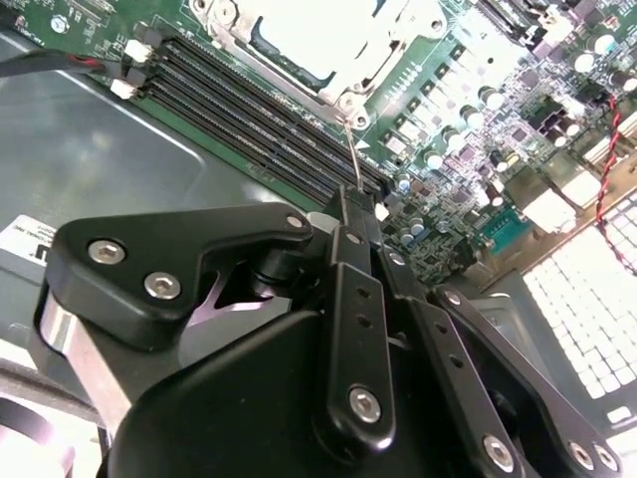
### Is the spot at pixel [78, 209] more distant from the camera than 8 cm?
yep

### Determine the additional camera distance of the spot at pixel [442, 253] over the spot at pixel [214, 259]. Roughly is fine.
About 16 cm further away.

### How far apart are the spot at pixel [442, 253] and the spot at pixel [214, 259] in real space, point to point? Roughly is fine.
It comes to 19 cm.

